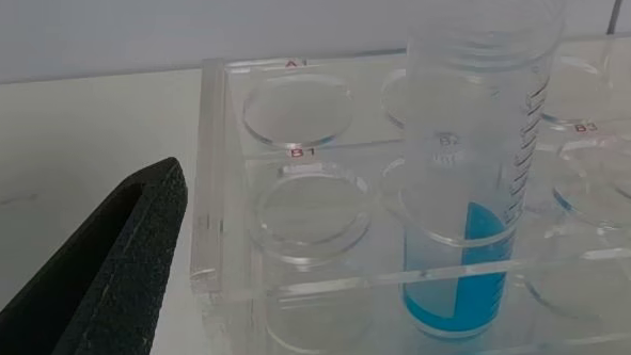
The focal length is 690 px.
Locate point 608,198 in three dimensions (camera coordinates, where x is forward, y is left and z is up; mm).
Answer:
(242, -108, -8)

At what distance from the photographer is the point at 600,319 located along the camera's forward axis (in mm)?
229

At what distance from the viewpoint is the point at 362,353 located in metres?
0.228

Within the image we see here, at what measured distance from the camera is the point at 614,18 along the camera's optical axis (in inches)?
12.37

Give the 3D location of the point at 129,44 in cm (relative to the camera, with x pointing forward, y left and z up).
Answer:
(31.2, 7.9, 5.8)

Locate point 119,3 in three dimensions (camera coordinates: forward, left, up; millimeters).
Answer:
(298, 80, 72)

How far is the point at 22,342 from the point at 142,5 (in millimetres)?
235

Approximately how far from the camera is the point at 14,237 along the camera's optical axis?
27.2 centimetres

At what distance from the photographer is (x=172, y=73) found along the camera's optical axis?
1.054 feet

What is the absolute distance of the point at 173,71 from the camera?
32.3 cm

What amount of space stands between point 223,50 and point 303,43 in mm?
36

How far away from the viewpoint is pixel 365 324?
0.752 feet

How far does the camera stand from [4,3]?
0.965 feet

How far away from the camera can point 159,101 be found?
0.311 m

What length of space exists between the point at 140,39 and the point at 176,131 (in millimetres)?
46
